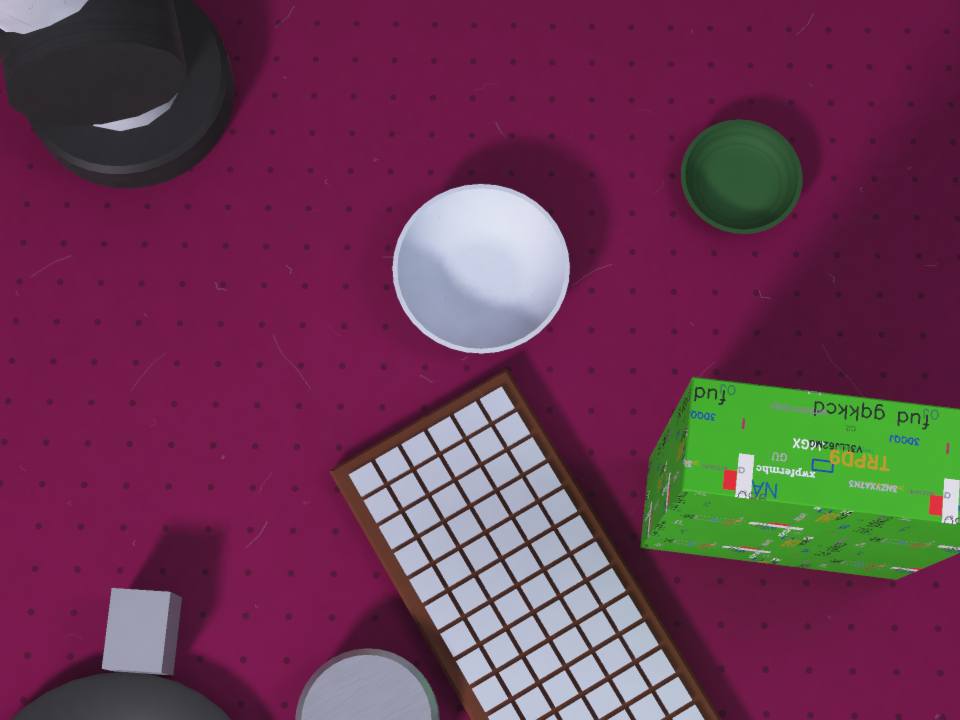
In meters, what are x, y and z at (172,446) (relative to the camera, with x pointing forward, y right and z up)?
(0.994, -0.196, -0.055)

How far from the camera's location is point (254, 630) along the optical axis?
965 millimetres

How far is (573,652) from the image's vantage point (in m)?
0.943

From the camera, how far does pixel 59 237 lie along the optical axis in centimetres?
102.9

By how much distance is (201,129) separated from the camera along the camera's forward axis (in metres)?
1.010

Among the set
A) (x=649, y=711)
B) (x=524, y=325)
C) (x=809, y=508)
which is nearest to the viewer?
(x=809, y=508)

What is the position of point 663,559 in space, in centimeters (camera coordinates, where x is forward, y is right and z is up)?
(97.3, 11.5, -12.5)

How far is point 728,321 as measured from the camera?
3.315 ft

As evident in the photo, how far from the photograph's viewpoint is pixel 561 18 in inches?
41.87

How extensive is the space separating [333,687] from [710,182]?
40.7cm

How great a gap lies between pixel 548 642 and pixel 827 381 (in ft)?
0.809

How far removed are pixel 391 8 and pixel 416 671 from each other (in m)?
0.450

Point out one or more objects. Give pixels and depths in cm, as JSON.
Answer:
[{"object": "keyboard", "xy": [514, 569], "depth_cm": 95.6}, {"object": "block", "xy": [142, 631], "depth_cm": 93.0}]

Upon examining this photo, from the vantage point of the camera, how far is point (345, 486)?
0.972 meters

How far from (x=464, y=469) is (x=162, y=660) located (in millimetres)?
215

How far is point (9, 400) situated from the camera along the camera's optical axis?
1002 mm

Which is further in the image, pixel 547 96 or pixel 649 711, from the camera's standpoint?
pixel 547 96

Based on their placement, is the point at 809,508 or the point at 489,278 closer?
the point at 809,508
